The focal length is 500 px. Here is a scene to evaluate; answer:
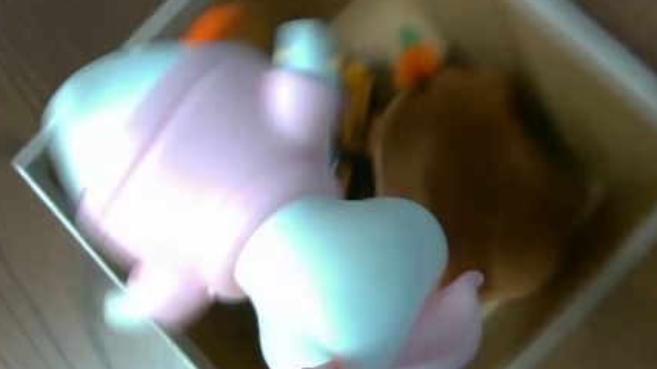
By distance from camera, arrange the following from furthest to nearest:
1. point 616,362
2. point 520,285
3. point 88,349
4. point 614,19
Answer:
point 88,349
point 614,19
point 616,362
point 520,285

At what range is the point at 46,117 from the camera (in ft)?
1.03

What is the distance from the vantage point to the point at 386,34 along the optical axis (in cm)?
27.8

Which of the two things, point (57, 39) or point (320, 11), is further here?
point (57, 39)

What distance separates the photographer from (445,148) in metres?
0.19

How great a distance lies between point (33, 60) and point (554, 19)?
11.63 inches

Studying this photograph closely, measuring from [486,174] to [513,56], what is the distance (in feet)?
0.23

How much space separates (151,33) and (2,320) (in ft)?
0.70

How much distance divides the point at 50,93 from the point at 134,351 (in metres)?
0.16

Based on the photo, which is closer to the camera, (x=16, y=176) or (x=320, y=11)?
(x=320, y=11)

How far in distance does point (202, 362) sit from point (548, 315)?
0.13m

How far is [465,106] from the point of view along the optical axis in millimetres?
199

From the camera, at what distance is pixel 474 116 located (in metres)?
0.20

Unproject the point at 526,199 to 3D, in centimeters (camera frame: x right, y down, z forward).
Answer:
(7.5, 0.6, 18.3)

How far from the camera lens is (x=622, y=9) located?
10.12 inches

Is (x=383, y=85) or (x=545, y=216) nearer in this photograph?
(x=545, y=216)

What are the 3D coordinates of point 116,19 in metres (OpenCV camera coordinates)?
(-0.125, -0.097, 0.313)

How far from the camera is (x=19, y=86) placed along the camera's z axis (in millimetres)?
319

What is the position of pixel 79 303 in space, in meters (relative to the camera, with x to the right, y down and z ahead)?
(-0.141, 0.069, 0.293)

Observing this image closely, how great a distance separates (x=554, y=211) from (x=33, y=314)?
0.944ft

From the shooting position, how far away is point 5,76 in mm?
322

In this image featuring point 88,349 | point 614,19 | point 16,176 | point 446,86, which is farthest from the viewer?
point 16,176

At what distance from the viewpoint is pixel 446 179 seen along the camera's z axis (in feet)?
0.62
